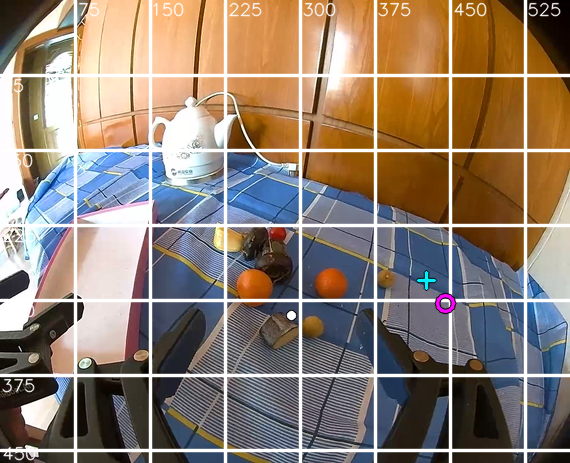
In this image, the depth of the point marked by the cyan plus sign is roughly 30.4cm.
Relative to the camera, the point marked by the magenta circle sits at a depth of 27.1cm.
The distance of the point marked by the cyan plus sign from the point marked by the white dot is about 23.9cm.
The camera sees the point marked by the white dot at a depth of 24.2cm.
